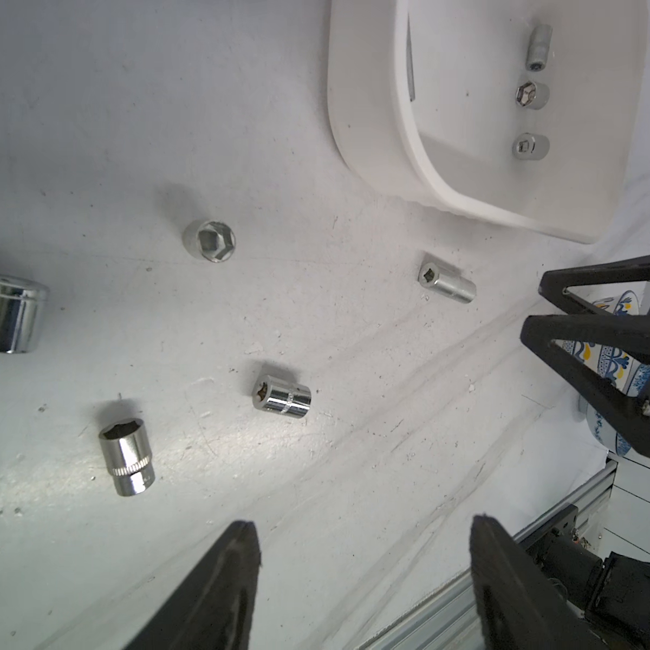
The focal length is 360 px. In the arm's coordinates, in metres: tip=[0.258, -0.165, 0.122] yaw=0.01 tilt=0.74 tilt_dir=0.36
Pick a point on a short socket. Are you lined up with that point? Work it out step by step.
Short socket: at (125, 439)
Going straight down, the gripper lands at: (204, 396)
Offset right in the image ≈ -0.035 m
Offset up in the image ≈ -0.003 m
Image right, in the arm's axes = (cos(yaw), sin(yaw)) = (cos(0.01), sin(0.01)) = (1.000, 0.010)
Image up, in the arm's axes = (-sin(yaw), cos(yaw)) = (-0.010, 1.000)
Move = offset right × image right + offset up × image up = -0.035 × (1.000, 0.010) + (-0.003) × (-0.010, 1.000) = (-0.035, -0.003) m
Target = tip + move = (0.258, -0.165) + (-0.035, -0.003) = (0.223, -0.168) m
Length of the move = √((-0.035)² + (-0.003)²) = 0.035 m
Lined up (within 0.02 m)? 0.035 ≥ 0.02, so no
